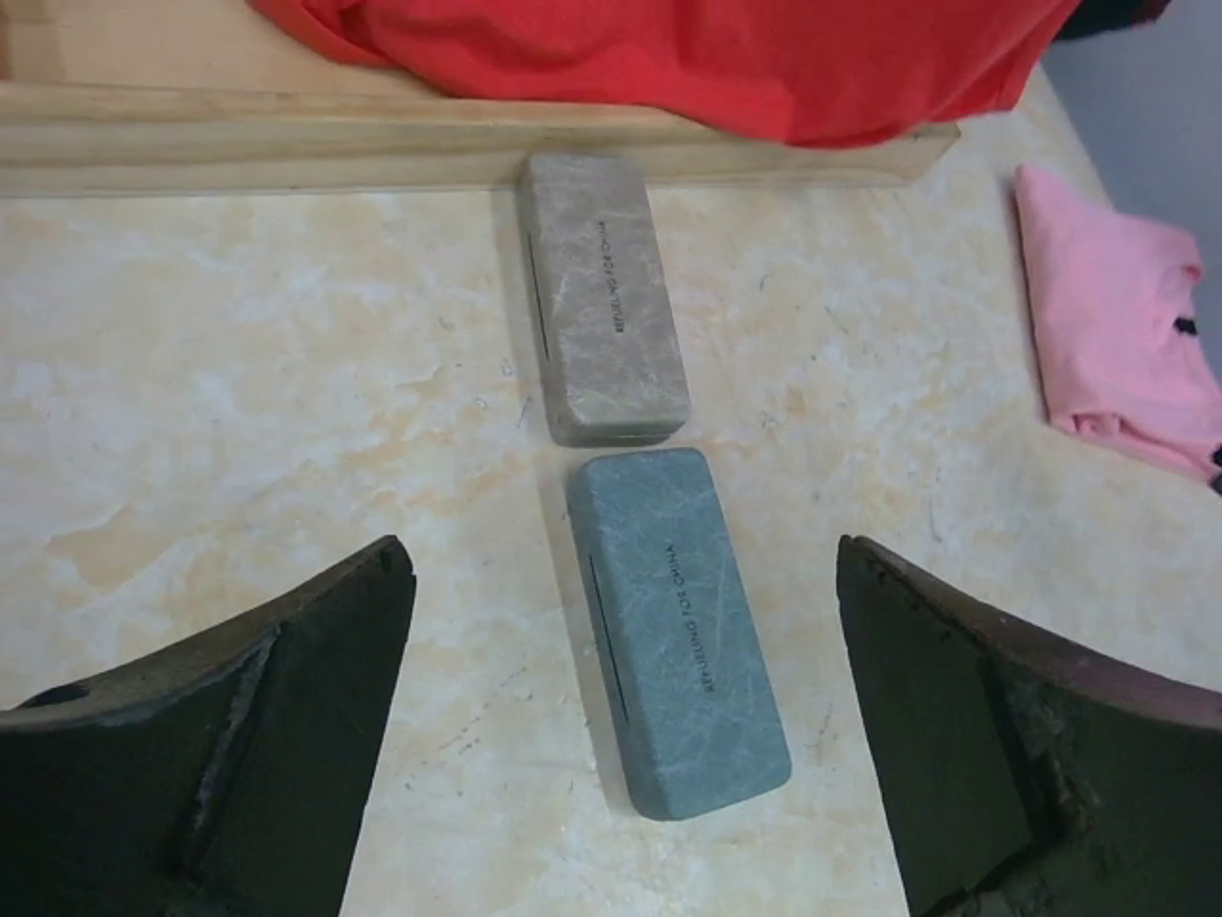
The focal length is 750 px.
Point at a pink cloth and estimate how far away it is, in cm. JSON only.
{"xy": [1131, 386], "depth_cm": 54.0}
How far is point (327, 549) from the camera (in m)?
0.32
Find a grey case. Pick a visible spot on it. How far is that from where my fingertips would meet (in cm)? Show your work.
Where the fingertips would meet: at (625, 555), depth ~ 14.9 cm
Grey case: at (694, 705), depth ~ 31.9 cm
Ahead = object depth - fingertip depth = 31.9 - 14.9 = 17.0 cm
Right of the fingertips ~ 3.0 cm
Down from the fingertips ~ 8.6 cm
Straight-line distance = sqrt(ahead**2 + right**2 + down**2) = sqrt(17.0**2 + 3.0**2 + 8.6**2) = 19.3 cm
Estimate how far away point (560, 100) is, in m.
0.42
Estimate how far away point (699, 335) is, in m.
0.44
